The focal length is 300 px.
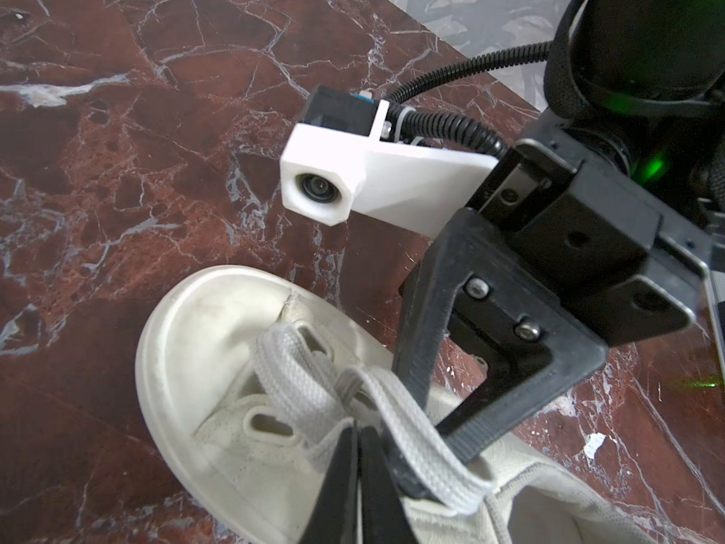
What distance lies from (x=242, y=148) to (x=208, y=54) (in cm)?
10.8

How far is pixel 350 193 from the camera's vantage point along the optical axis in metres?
0.124

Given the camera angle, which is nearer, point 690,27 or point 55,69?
point 690,27

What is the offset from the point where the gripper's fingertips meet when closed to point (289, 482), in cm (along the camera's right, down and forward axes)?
(-2.7, 2.6, 2.5)

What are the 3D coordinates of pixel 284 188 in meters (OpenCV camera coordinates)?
(-0.033, -0.033, 0.130)

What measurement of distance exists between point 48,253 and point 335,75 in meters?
0.284

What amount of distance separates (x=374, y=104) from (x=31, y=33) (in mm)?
281

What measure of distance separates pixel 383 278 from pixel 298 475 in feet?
0.454

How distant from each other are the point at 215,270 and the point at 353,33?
36.3cm

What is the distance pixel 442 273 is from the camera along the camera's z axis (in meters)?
0.106

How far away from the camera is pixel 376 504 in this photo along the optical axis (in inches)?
2.52

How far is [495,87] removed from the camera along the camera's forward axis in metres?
0.437

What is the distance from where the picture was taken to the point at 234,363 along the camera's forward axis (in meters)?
0.130

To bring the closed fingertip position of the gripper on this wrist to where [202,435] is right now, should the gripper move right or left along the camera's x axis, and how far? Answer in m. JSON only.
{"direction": "left", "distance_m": 0.060}

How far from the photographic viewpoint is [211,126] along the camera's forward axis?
9.44 inches

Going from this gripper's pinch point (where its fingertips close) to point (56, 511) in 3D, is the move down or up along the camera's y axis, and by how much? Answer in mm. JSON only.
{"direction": "down", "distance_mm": 43}

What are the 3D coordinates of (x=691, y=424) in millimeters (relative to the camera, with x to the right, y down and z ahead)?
(289, 125, 271)

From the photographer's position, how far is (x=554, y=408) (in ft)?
0.758

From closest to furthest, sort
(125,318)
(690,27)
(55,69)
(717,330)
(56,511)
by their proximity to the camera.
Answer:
1. (690,27)
2. (56,511)
3. (125,318)
4. (55,69)
5. (717,330)

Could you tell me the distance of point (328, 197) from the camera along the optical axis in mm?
134

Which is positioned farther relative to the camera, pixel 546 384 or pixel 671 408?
pixel 671 408

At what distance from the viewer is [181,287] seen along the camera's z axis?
5.32 inches

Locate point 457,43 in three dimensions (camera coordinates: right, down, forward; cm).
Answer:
(15.8, -35.6, 50.8)

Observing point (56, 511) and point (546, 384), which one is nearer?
point (546, 384)

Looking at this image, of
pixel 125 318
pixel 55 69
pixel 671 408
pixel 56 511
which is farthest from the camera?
pixel 671 408

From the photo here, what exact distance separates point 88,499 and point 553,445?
269mm

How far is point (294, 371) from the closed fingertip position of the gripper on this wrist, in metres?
0.030
